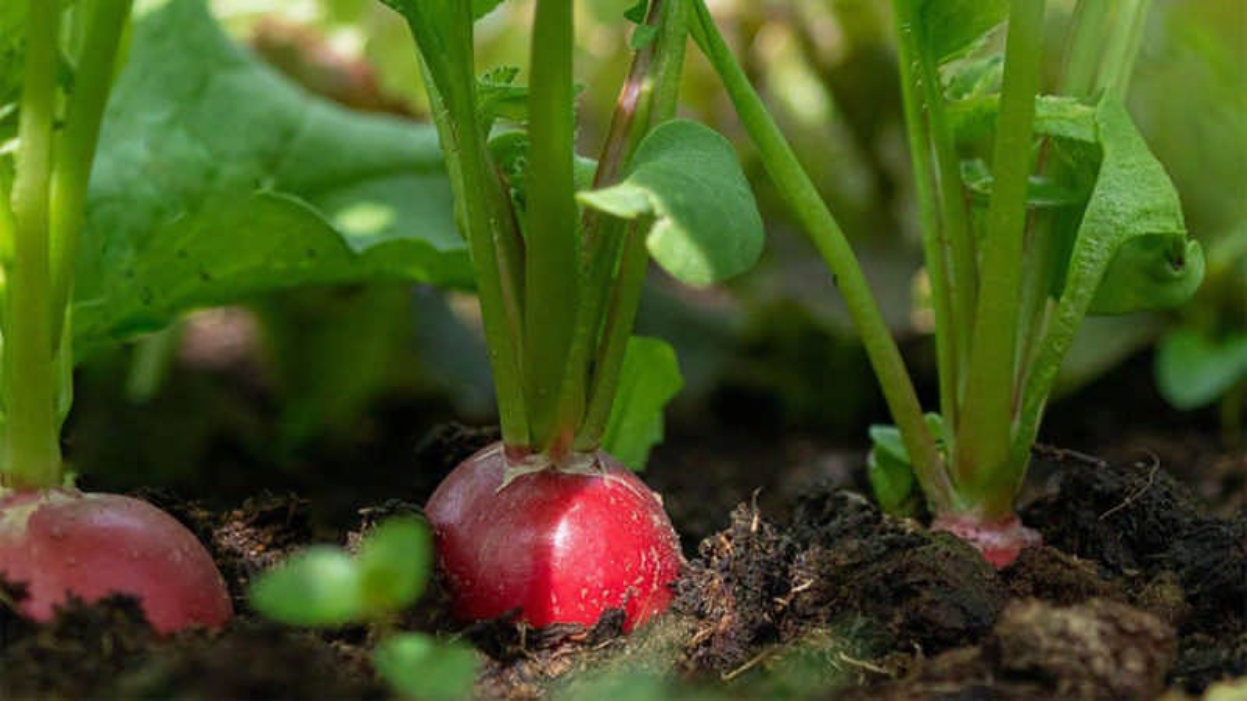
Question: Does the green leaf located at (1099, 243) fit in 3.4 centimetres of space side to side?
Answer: Yep

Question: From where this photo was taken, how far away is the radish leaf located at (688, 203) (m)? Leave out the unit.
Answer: 0.26

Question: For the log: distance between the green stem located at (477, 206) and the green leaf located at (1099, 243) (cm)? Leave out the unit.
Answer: 8

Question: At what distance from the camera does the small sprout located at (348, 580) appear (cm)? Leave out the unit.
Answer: 22

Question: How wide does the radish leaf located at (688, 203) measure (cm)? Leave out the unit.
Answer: 2

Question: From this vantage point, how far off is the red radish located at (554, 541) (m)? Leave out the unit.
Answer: 0.28

